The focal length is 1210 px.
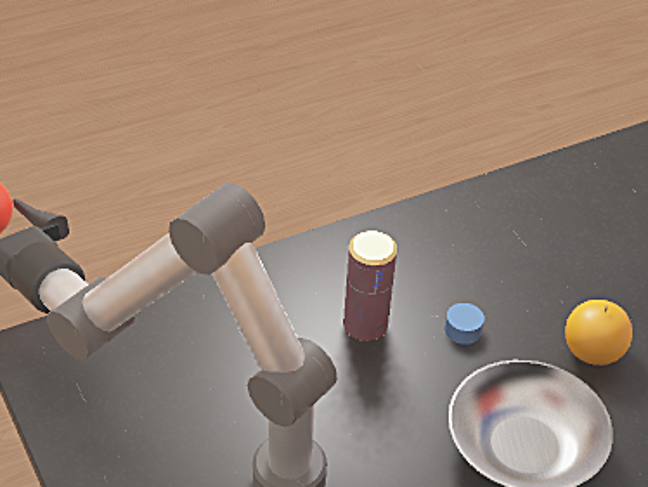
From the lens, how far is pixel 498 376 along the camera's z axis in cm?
134.4

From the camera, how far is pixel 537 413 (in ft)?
4.395

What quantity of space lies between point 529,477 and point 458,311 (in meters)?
0.231

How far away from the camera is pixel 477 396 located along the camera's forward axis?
133.2 cm

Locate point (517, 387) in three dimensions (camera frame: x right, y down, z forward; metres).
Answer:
(0.217, 0.162, 1.348)

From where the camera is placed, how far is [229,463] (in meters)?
1.282

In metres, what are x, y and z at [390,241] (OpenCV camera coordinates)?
(0.074, -0.002, 1.341)

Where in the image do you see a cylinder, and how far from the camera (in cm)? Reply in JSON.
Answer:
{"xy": [463, 323], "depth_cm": 140.7}

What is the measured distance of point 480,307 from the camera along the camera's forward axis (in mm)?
1458

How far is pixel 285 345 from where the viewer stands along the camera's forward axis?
111.9 centimetres

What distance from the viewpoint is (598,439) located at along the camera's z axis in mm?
1289

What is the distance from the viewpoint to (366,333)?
139.8 centimetres

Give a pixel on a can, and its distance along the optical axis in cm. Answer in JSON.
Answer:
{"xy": [369, 285], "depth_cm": 134.1}
